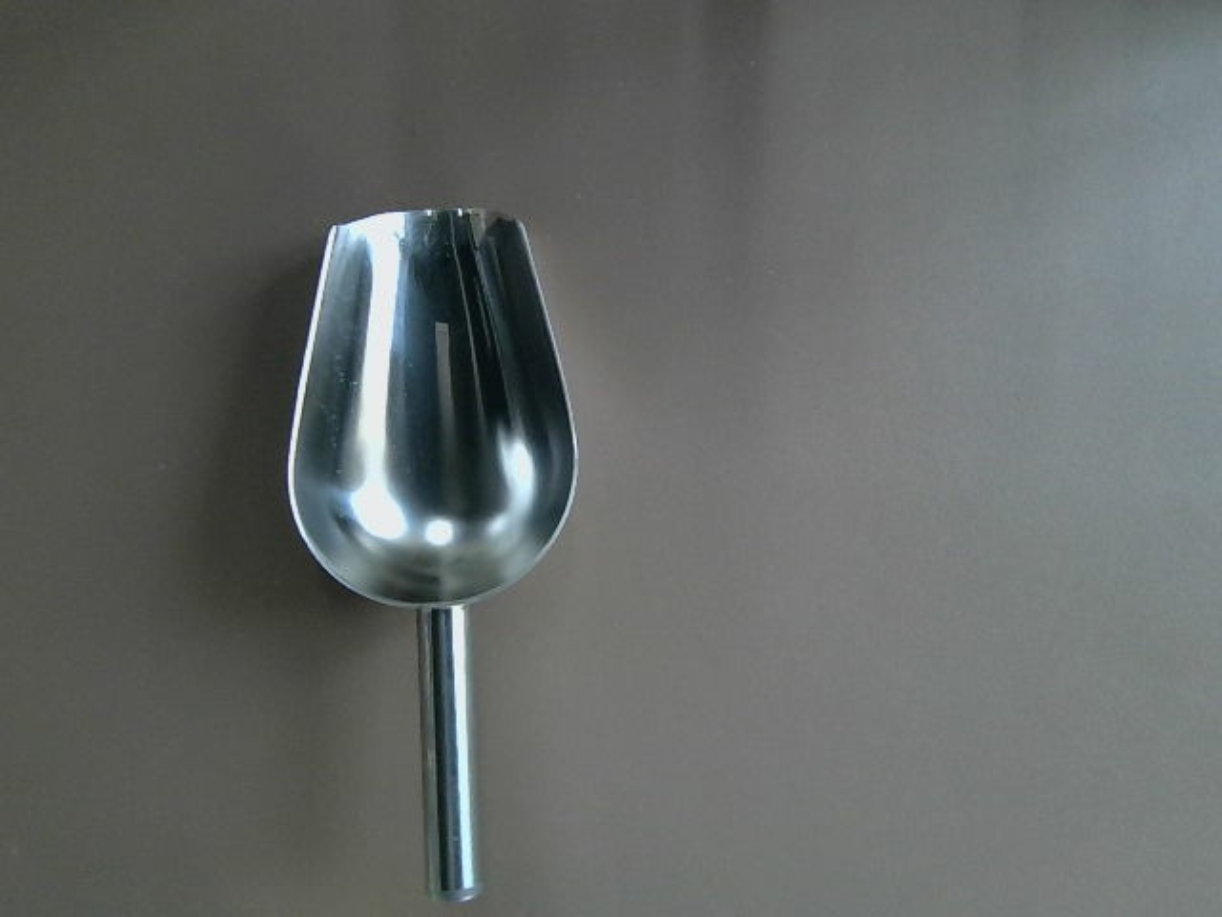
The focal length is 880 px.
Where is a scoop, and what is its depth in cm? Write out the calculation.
Position in the image: (434, 444)
Endpoints: (300, 530), (532, 565)
Size in the image = √((532 − 300)² + (565 − 530)²) = 235 px
True size ≈ 7.7 cm
Distance from the camera = focal length × true size / size in the image = 880 × 7.7 / 235 = 28.8 cm
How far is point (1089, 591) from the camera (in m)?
0.34
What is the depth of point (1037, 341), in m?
0.34
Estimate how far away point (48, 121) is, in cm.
33.0
